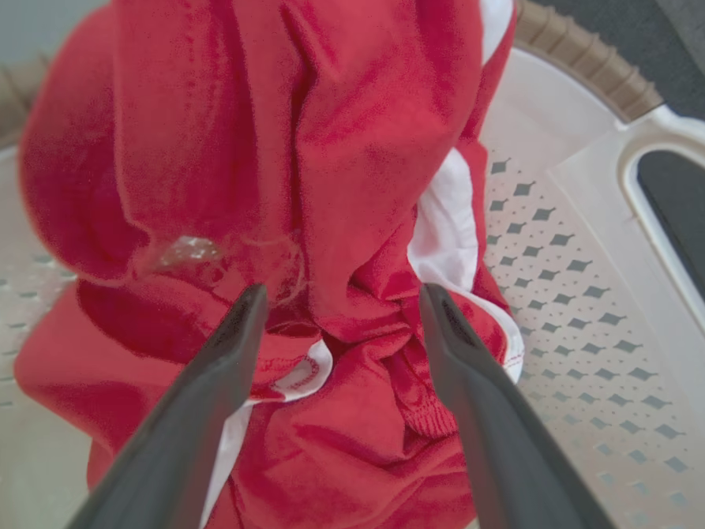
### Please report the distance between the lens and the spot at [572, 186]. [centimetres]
Approximately 13.8 centimetres.

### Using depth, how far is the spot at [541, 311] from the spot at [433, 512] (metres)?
Looks like 0.109 metres.

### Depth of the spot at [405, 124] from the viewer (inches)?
3.6 inches, roughly.

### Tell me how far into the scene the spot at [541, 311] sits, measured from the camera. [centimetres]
The spot at [541, 311] sits about 17.6 centimetres away.

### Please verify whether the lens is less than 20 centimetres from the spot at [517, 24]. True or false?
true

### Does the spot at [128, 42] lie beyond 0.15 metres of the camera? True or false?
false

